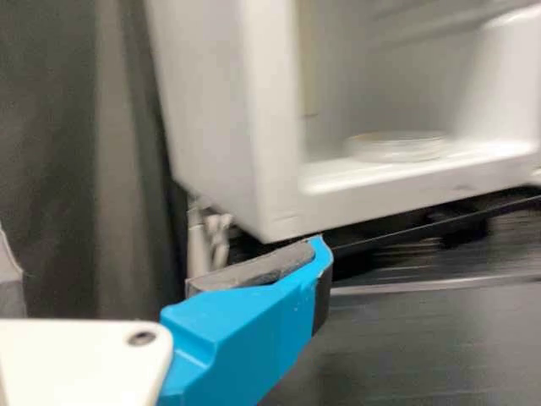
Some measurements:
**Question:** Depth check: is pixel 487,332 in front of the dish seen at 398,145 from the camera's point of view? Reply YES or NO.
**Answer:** YES

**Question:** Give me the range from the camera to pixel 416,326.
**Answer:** 8.5 inches

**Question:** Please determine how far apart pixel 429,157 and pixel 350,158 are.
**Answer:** 2.8 inches

